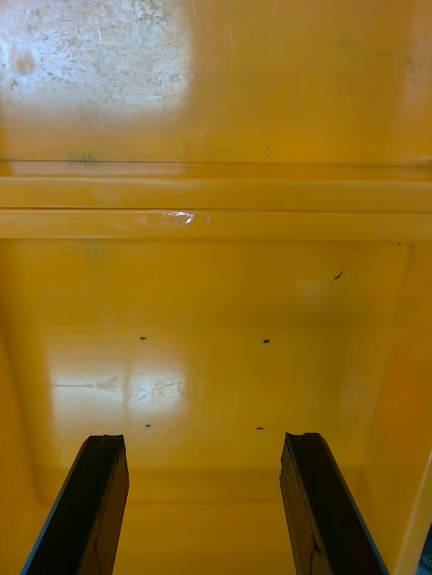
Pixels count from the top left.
Question: closer one? pixel 372,228 / pixel 346,385
Reply in plain English.
Answer: Out of pixel 372,228 and pixel 346,385, closest to the camera is pixel 372,228.

Question: closer one? pixel 325,208 / pixel 73,160
Reply in plain English.
Answer: Out of pixel 325,208 and pixel 73,160, closest to the camera is pixel 325,208.

Question: what depth is pixel 148,268 at
In mm, please. Reply in plain English.
Answer: From the viewpoint of this photo, pixel 148,268 is 250 millimetres away.

Question: Camera-to-pixel 278,314 range in mm? Reply in plain English.
Answer: From the lens, pixel 278,314 is about 265 millimetres away.

Question: Taking depth into account, what's the distance between pixel 111,245 and pixel 73,160 in mm? Reply in plain English.
Answer: Measured point to point, pixel 111,245 and pixel 73,160 are 60 millimetres apart.

